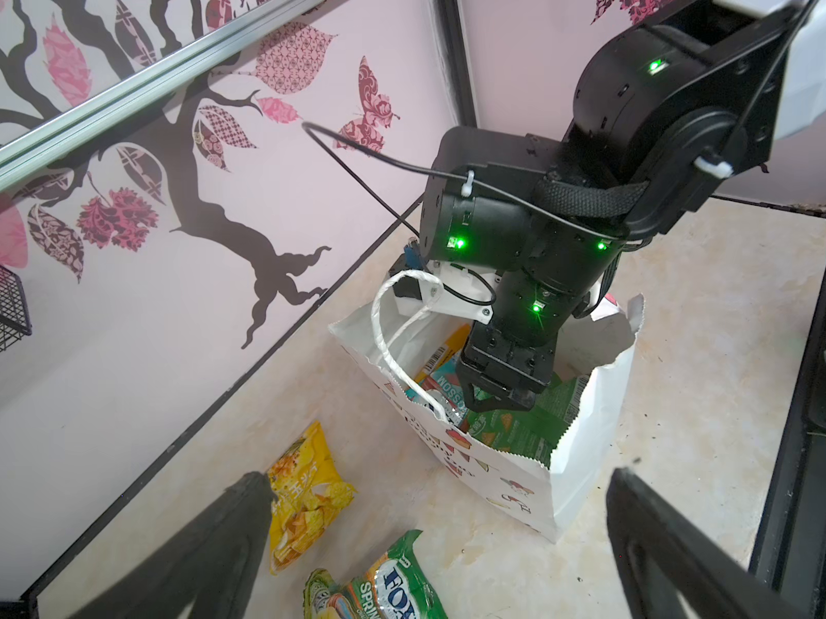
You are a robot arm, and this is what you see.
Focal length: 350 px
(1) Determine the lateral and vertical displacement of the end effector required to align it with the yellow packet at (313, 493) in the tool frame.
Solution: left: 15.4 cm / down: 33.1 cm
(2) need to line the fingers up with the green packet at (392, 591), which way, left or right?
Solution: left
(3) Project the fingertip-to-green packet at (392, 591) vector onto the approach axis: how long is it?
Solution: 12.8 cm
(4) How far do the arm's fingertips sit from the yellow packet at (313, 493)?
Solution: 43.5 cm
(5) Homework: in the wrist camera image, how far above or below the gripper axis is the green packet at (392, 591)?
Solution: down: 32.5 cm
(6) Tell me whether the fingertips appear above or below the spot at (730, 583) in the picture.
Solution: above
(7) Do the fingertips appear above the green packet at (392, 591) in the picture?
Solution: yes
